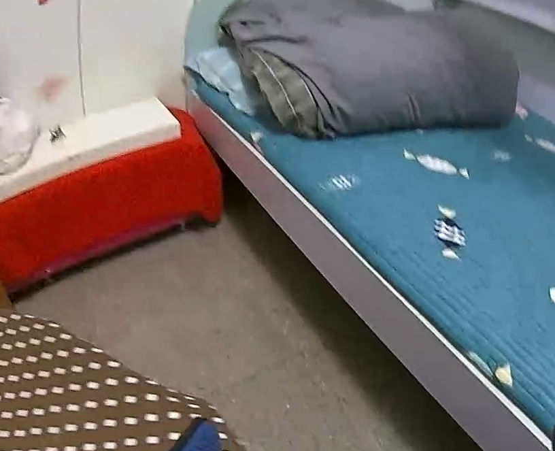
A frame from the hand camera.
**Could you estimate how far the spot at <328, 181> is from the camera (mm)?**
891 millimeters.

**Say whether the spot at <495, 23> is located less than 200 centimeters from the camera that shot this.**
Yep.

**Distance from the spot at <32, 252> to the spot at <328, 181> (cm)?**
88.8 centimeters.

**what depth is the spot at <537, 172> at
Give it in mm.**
1019 millimeters.

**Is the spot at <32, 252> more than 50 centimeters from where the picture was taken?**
Yep.

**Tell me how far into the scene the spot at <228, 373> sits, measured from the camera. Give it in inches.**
39.1 inches.

